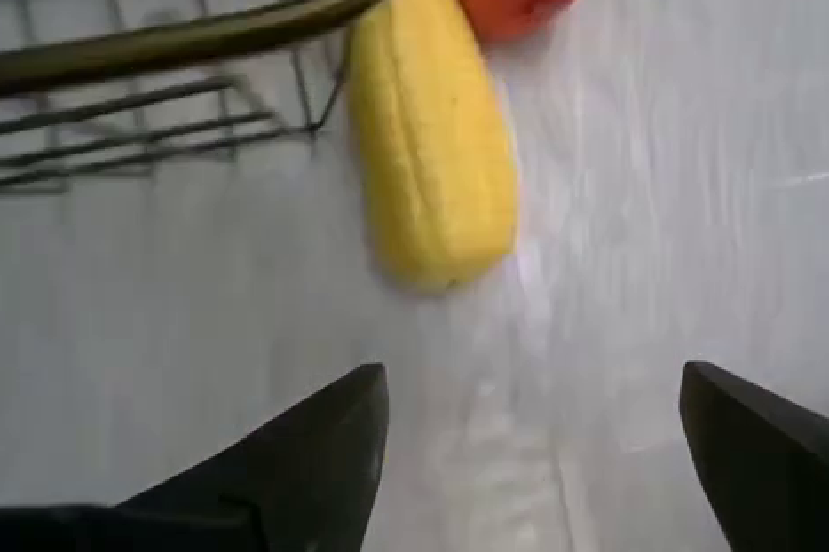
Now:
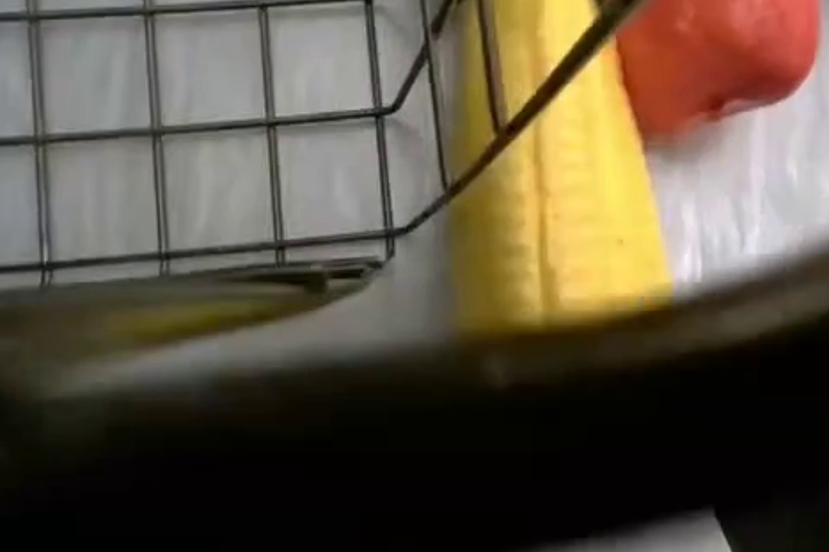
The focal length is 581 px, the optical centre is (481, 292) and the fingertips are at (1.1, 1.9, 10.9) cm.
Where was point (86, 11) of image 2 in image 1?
out of view
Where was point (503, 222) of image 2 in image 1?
[378, 102]
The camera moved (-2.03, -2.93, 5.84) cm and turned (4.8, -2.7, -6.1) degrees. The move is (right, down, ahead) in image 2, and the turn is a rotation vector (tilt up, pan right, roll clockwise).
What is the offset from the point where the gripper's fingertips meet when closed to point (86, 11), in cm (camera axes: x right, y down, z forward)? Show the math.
Match in image 1: out of view, so can't triangulate
Depth by eye ≈ 13.5 cm
Right of the camera = (x - centre x) * depth / focal length = (86 - 481) * 13.5 / 581 = -9.2 cm
Down from the camera = (y - centre y) * depth / focal length = (11 - 292) * 13.5 / 581 = -6.5 cm
From the fingertips = (right, down, depth) - fingertips = (-9.2, -6.5, 13.5) - (1.1, 1.9, 10.9) = (-10.3, -8.4, 2.6) cm
Is that point where the fingertips would close? no
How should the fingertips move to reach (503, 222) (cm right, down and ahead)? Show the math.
Match in image 1: (378, 102)
Lens distortion: small
Corrected for the turn = (378, 102) rotated by (-4.8, 2.7, 6.1) degrees = (426, 147)
Shift in x = 426 - 503 = -77 px
Pixels from centre = 426 - 481 = -55 px
Depth = (focal length * move right - pixels from centre * move ahead) / shift = (581 * (-2.03) - (-55) * 5.84) / (-77) = (-1179.43 - (-321.2)) / (-77) = -858.23 / (-77) = 11.1 cm
Right of the camera = (x - centre x) * depth / focal length = (503 - 481) * 11.1 / 581 = 0.4 cm
Down from the camera = (y - centre y) * depth / focal length = (222 - 292) * 11.1 / 581 = -1.3 cm
From the fingertips = (right, down, depth) - fingertips = (0.4, -1.3, 11.1) - (1.1, 1.9, 10.9) = (-0.7, -3.2, 0.2) cm
Is that point where the fingertips would close? no
